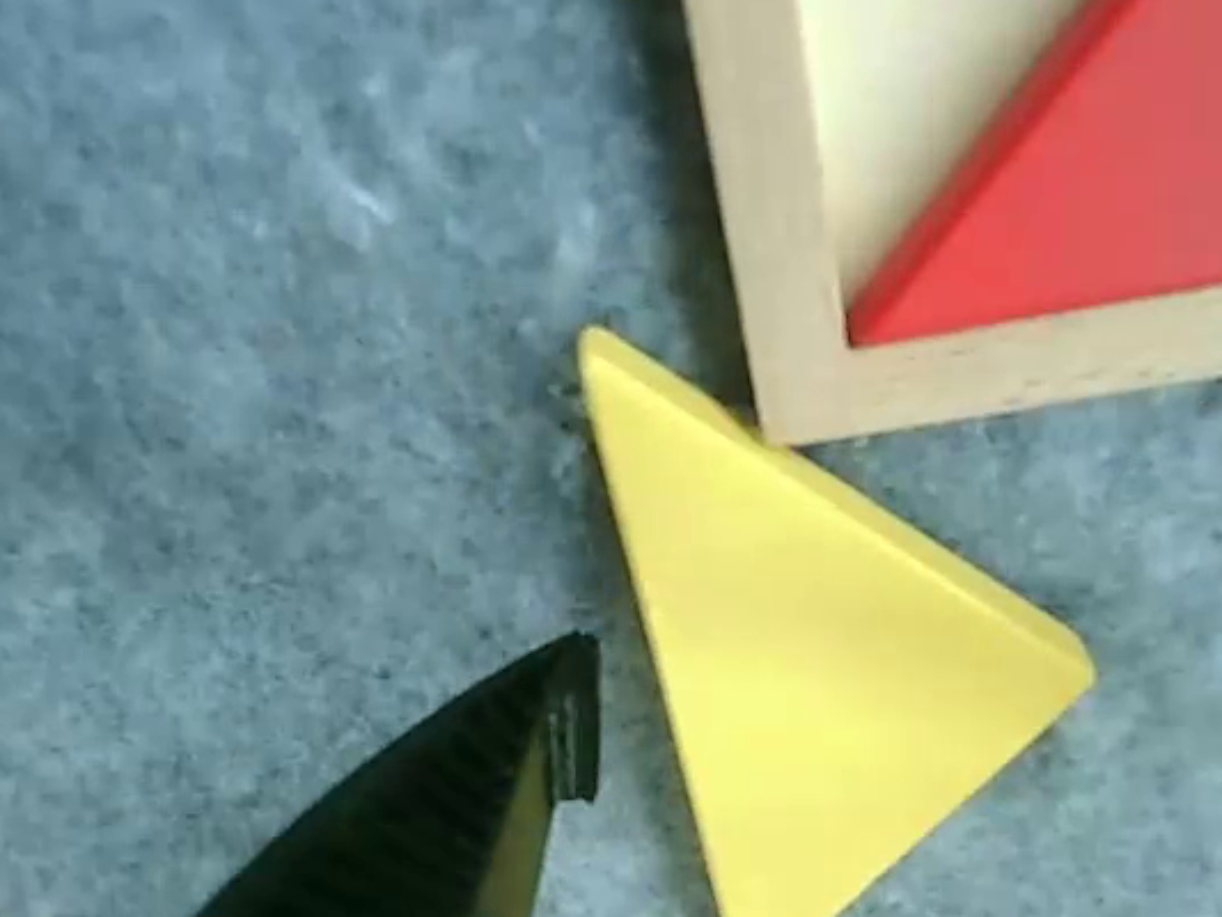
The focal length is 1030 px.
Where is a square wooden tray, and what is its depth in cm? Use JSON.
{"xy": [860, 44], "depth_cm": 9.8}
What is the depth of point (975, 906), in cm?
14.8
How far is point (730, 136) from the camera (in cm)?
9.7
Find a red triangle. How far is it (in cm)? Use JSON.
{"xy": [1181, 147], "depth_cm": 9.6}
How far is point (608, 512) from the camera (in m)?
0.122
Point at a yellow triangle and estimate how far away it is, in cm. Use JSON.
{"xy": [856, 677], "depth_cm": 12.2}
